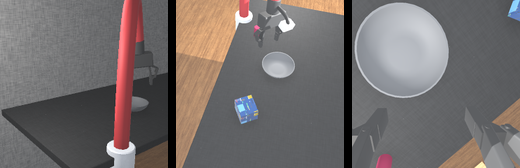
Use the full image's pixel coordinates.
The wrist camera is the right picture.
Query: i need the depth for the bowl at pixel (401,49)
Report lengths in centimeters. No need to be exact.
Result: The z-distance from the camera to the bowl at pixel (401,49) is 23 centimeters.
Query: Where along the depth axis is the surface at (403,154), counting from the camera? Report lengths in centimeters. No need to be exact.
Result: The surface at (403,154) lies at roughly 28 centimeters from the camera.
Query: I'd like the distance from the camera to the surface at (428,100). Report lengths in centimeters. No need to be exact.
Result: The camera sees the surface at (428,100) at a depth of 27 centimeters.
Query: Find the depth of the surface at (499,99). Report lengths in centimeters. No need to be exact.
Result: The surface at (499,99) is at a depth of 30 centimeters.
